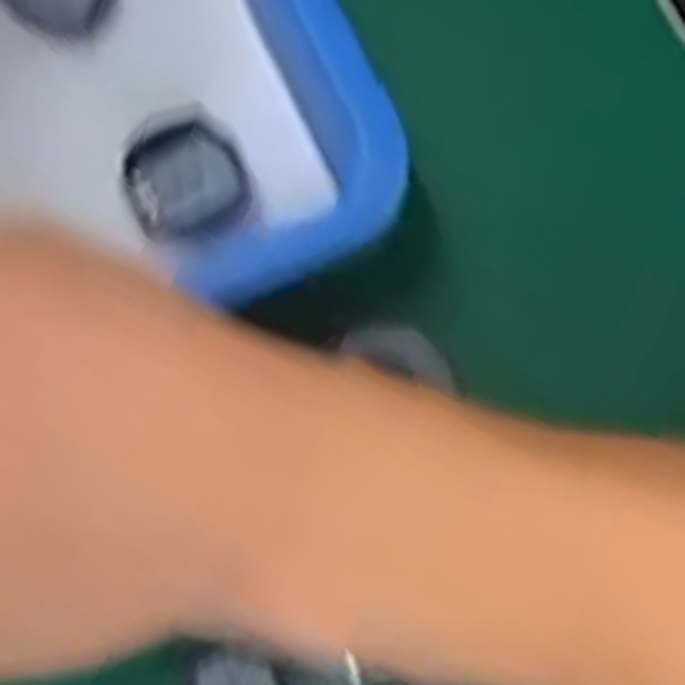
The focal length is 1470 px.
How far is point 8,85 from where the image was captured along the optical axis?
1.202 feet

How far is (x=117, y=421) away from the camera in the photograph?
0.879 ft

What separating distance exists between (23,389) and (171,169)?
8.5 centimetres

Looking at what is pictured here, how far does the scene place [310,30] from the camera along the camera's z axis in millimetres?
341

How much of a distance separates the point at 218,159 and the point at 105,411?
0.310 feet

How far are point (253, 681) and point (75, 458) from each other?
0.226ft

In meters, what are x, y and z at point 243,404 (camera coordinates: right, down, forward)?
(-0.018, 0.011, 0.269)

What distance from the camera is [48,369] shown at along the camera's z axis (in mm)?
276

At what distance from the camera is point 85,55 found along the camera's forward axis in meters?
0.358

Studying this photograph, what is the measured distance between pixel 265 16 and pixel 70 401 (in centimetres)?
12.4

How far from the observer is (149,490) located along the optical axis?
0.261 metres

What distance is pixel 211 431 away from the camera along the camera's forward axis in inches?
10.50

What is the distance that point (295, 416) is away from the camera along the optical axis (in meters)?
0.269

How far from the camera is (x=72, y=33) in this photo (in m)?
0.360

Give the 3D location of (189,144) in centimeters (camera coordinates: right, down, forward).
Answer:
(-3.4, -4.4, 34.3)

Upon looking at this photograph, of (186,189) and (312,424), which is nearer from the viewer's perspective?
(312,424)

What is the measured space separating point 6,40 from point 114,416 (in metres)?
0.143

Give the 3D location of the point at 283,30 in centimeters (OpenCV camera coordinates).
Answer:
(-1.3, -7.1, 35.0)

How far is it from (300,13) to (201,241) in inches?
2.19
